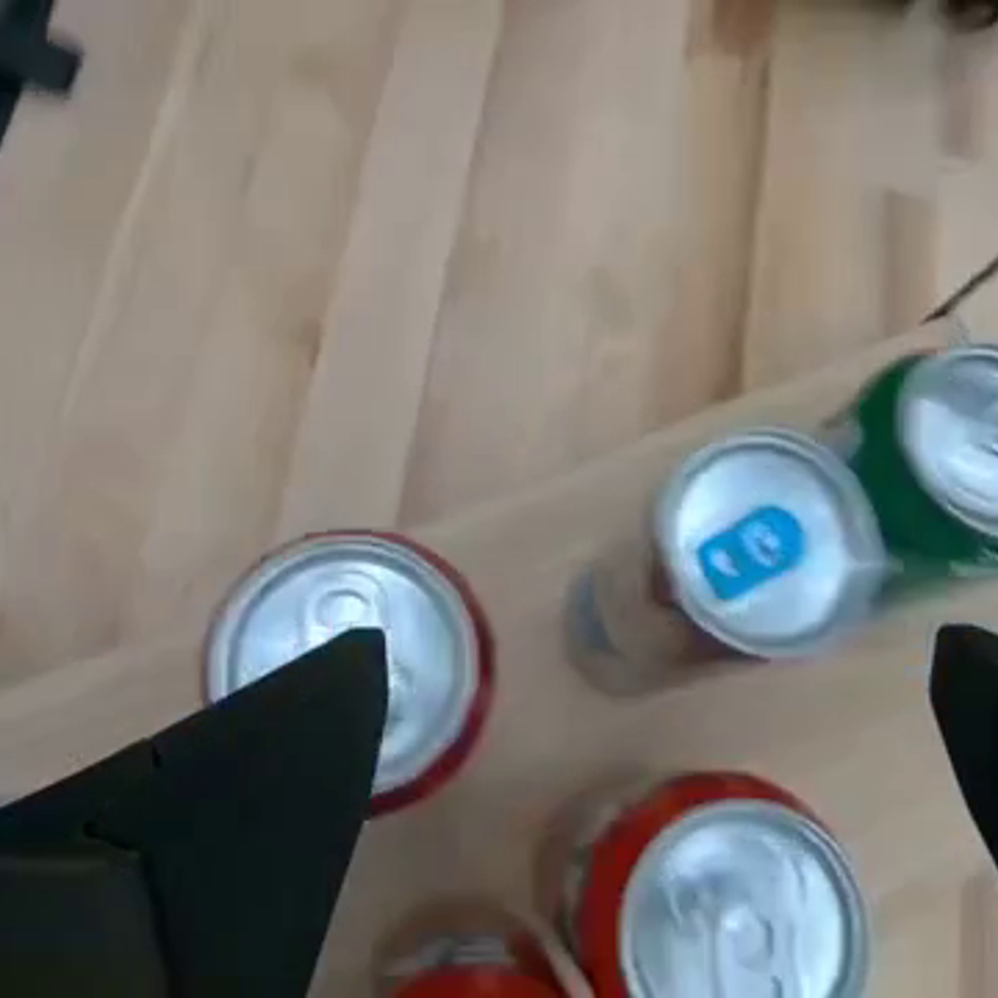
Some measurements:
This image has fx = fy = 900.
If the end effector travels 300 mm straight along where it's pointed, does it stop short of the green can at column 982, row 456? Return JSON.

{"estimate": false}

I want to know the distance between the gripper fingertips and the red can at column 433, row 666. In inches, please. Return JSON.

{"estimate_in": 3.6}

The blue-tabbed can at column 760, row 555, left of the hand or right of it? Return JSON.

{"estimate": "right"}

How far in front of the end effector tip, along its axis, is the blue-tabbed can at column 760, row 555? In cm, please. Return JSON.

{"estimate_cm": 8.3}

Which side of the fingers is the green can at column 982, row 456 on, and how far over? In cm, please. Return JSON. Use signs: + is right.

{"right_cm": 8.6}

